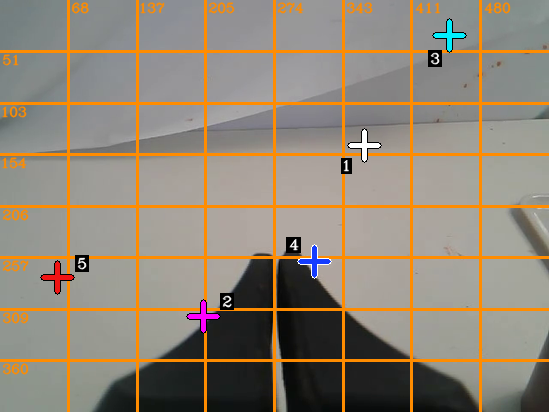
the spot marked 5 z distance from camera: 40.2 cm
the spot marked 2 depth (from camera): 35.3 cm
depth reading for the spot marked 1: 60.9 cm
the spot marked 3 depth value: 54.6 cm
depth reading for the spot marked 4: 40.6 cm
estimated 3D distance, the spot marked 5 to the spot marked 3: 53.3 cm
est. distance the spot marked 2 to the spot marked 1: 36.1 cm
